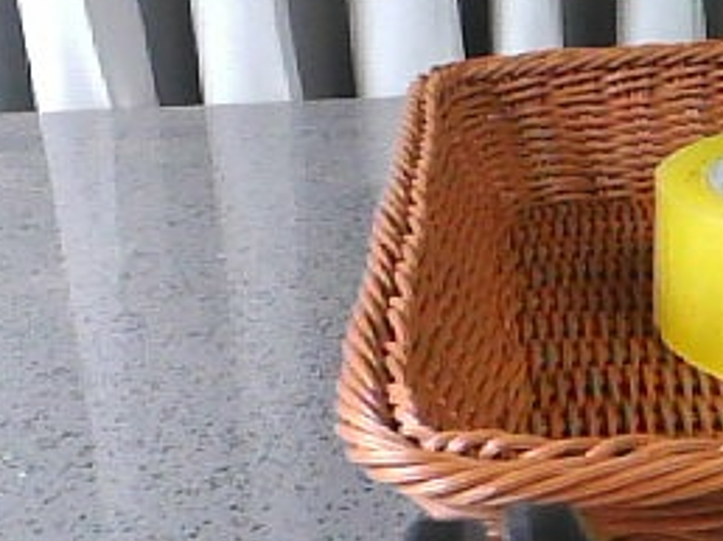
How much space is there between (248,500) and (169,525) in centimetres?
2.1

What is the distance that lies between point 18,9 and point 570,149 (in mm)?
404

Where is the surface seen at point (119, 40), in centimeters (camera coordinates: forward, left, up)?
(78.9, 13.4, 12.8)

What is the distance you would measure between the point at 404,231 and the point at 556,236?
153 mm

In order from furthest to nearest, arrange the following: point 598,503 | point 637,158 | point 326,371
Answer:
1. point 637,158
2. point 326,371
3. point 598,503

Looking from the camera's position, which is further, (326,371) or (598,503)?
(326,371)

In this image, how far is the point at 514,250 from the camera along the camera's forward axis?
1.657 feet

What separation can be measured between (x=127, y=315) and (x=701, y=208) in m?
0.23

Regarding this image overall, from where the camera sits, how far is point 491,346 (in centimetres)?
39.6

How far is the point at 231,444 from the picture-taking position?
1.357ft

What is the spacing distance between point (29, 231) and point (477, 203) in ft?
0.73

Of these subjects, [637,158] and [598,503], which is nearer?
[598,503]

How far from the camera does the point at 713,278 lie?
1.265 feet

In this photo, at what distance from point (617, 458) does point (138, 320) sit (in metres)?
0.29

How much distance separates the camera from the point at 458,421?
0.32 meters

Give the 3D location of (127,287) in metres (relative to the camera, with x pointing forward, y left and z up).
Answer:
(0.539, 0.088, -0.006)

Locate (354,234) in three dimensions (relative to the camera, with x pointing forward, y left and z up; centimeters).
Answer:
(57.1, 0.3, 1.5)

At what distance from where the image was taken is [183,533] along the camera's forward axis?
1.216ft

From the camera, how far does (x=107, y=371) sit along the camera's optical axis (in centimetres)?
47.0

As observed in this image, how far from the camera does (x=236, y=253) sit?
56.3 centimetres

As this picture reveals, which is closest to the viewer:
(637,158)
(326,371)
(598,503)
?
(598,503)

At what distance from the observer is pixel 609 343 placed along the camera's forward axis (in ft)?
1.41
